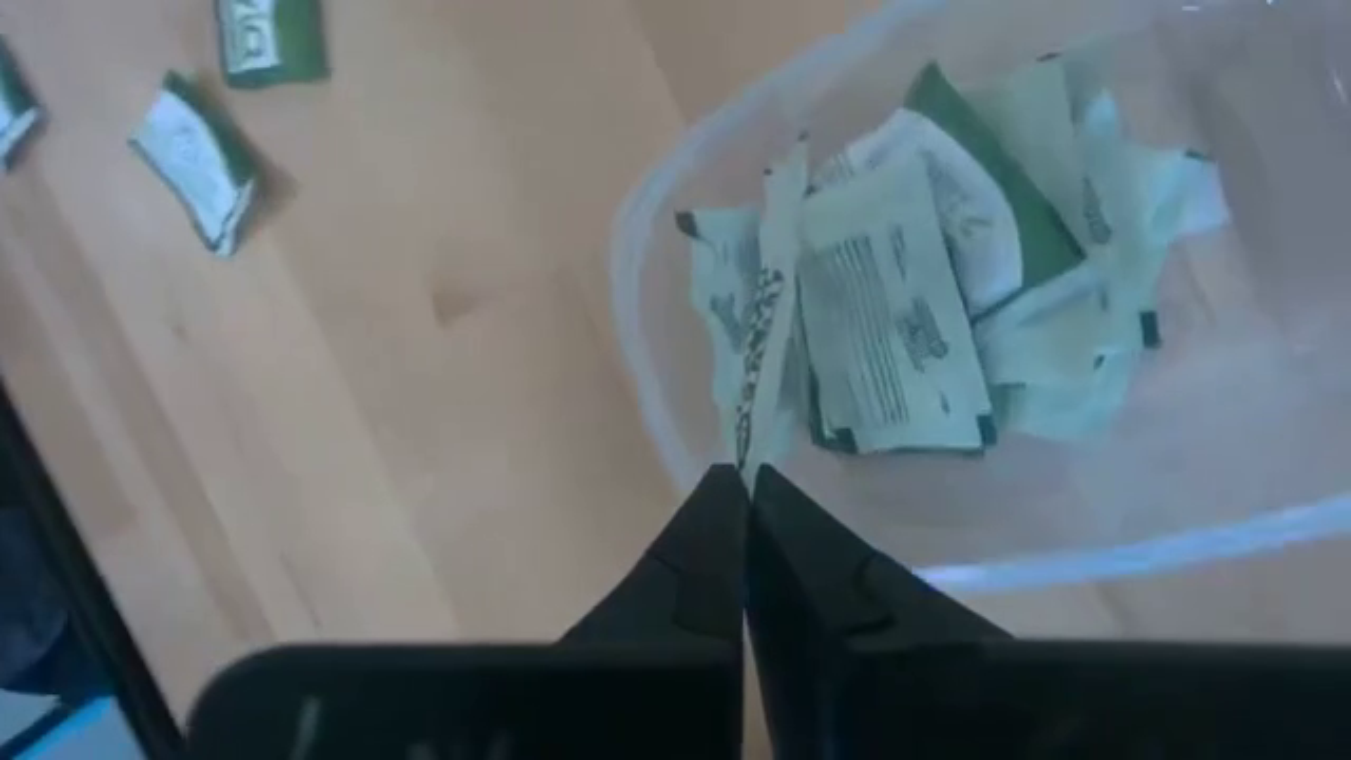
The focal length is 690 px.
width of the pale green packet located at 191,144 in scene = 2 inches
